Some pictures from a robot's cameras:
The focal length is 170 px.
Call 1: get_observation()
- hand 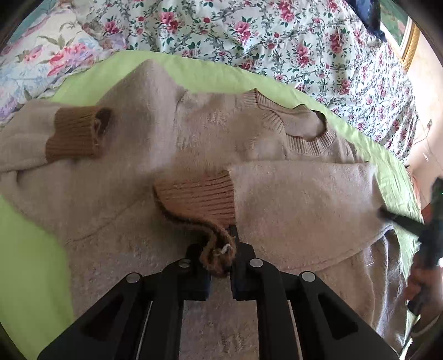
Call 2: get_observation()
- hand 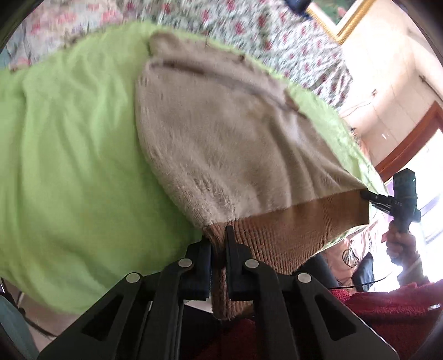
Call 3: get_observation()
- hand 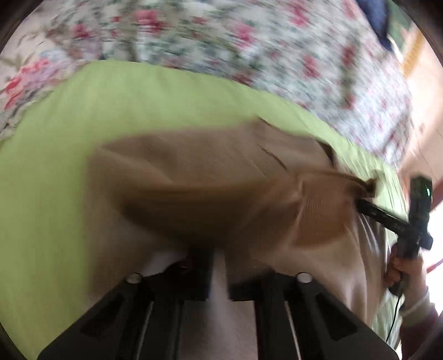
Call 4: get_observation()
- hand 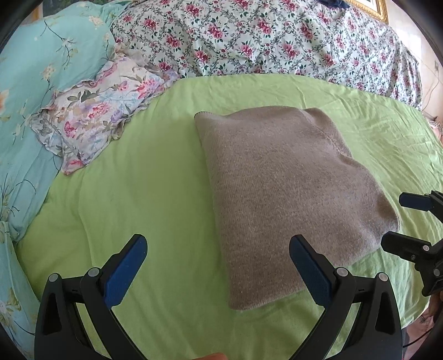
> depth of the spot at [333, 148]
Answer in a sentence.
In camera coordinates, the spot at [333, 148] has a depth of 20.8 cm.
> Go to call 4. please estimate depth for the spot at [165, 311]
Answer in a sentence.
Measured from the camera, the spot at [165, 311] is 14.3 cm away.
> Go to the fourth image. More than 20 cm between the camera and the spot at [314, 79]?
yes
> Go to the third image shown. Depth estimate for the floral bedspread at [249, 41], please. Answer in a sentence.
Seen from the camera, the floral bedspread at [249, 41] lies at a depth of 18.4 cm.
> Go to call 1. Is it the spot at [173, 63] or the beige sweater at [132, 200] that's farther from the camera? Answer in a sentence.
Out of the spot at [173, 63] and the beige sweater at [132, 200], the one further from the camera is the spot at [173, 63].
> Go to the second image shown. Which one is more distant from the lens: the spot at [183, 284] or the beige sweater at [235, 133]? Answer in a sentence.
Between the spot at [183, 284] and the beige sweater at [235, 133], the more distant from the lens is the beige sweater at [235, 133].
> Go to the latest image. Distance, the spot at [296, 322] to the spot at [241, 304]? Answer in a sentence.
The spot at [296, 322] and the spot at [241, 304] sit about 7.0 cm from each other.
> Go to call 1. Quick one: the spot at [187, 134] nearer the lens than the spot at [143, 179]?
no
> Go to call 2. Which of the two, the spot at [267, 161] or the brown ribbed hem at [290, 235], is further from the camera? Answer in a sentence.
Of the spot at [267, 161] and the brown ribbed hem at [290, 235], the more distant from the viewpoint is the spot at [267, 161].
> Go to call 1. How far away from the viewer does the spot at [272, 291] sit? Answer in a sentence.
In camera coordinates, the spot at [272, 291] has a depth of 5.7 cm.
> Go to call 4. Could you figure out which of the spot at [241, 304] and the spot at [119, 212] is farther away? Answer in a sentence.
Of the spot at [241, 304] and the spot at [119, 212], the more distant from the viewpoint is the spot at [119, 212].
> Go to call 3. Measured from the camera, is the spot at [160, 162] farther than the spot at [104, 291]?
yes
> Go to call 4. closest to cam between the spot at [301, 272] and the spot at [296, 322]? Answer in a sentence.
For the spot at [301, 272] versus the spot at [296, 322], closer to the camera is the spot at [301, 272].
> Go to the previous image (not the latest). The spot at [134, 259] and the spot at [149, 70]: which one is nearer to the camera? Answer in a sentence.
In the comparison between the spot at [134, 259] and the spot at [149, 70], the closer to the camera is the spot at [134, 259].
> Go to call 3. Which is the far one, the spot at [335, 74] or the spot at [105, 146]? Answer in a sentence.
In terms of distance to the camera, between the spot at [335, 74] and the spot at [105, 146] the larger belongs to the spot at [335, 74].
